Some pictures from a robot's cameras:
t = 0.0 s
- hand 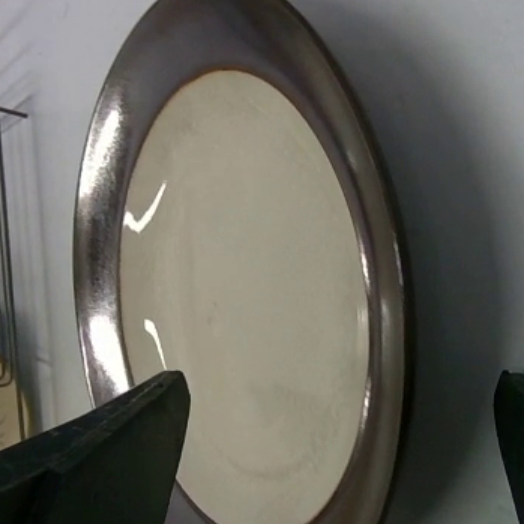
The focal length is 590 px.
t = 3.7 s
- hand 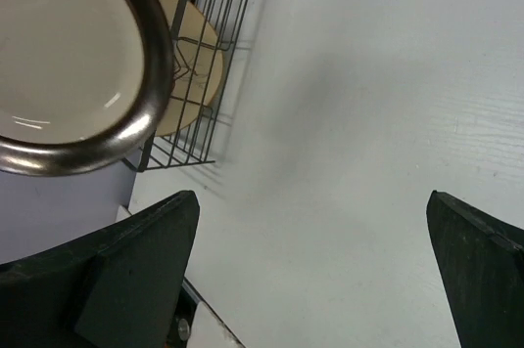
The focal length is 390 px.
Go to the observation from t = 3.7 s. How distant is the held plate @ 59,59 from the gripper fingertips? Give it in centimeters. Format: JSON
{"result_cm": 24.7}
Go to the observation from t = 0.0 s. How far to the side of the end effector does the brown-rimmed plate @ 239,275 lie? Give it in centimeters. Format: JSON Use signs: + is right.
{"right_cm": -3.6}
